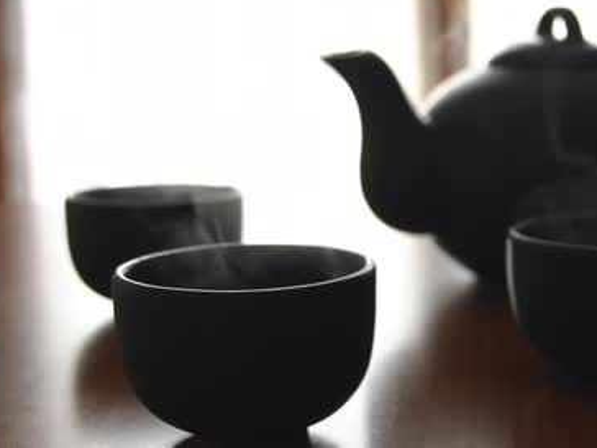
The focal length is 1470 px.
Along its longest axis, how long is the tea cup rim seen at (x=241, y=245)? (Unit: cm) It's 8.4 centimeters long.
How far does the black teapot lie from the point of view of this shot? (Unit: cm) 63.9 centimeters, roughly.
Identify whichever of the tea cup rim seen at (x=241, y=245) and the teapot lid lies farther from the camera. The teapot lid sits farther back.
